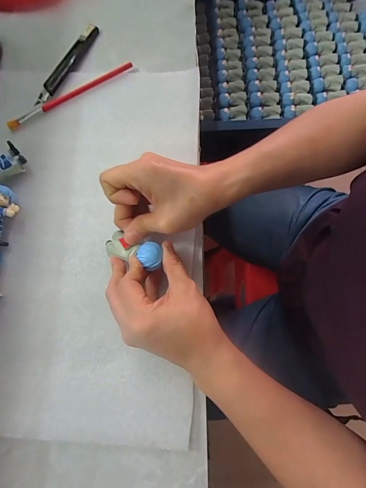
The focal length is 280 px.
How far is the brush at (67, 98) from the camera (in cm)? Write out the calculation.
Opposite edges: (7, 127), (131, 63)
True size parallel to the image plane ~ 17.0 cm
Size in the image = sqrt((131 - 7)**2 + (127 - 63)**2) = 140 px
Depth = focal length * true size / size in the image = 280 * 17.0 / 140 = 34.0 cm
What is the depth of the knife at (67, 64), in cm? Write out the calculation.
Opposite edges: (96, 26), (35, 105)
True size parallel to the image plane ~ 12.6 cm
Size in the image = sqrt((96 - 35)**2 + (105 - 26)**2) = 100 px
Depth = focal length * true size / size in the image = 280 * 12.6 / 100 = 35.3 cm
